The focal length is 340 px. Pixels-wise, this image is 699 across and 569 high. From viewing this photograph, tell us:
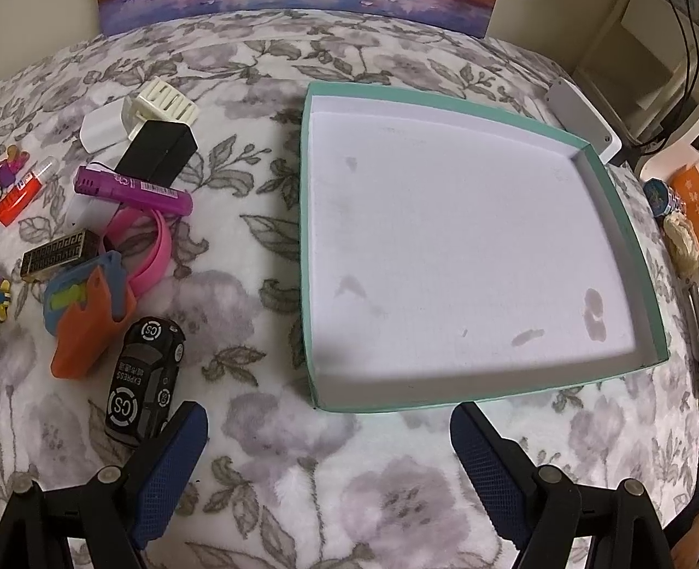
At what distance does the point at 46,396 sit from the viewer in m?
0.14

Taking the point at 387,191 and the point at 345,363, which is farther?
the point at 387,191

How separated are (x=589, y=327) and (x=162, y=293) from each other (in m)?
0.30

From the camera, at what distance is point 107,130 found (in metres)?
0.20

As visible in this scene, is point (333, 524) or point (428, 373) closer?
point (333, 524)

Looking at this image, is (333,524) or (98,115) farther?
(98,115)

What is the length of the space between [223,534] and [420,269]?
188 mm

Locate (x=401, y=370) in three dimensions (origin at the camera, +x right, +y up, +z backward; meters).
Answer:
(0.028, -0.046, -0.176)

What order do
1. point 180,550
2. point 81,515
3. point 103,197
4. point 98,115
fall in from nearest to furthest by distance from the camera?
point 81,515, point 180,550, point 103,197, point 98,115

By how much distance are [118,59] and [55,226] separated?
10.61 inches

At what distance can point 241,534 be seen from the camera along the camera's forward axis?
129 mm

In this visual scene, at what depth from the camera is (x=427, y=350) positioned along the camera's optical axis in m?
0.18

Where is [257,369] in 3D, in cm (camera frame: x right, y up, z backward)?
(-4.8, -4.4, -16.7)

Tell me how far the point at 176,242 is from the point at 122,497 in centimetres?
16.6

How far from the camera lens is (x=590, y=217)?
10.10 inches

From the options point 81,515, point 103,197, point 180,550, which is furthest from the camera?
point 103,197

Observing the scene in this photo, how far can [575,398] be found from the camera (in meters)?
0.18

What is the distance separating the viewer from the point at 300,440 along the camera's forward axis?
0.16 metres

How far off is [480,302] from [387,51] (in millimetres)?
301

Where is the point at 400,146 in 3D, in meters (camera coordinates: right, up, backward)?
(0.041, 0.107, -0.243)

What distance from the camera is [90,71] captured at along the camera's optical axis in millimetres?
267

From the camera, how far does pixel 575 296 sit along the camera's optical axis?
21.6 centimetres

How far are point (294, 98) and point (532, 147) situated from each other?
227mm
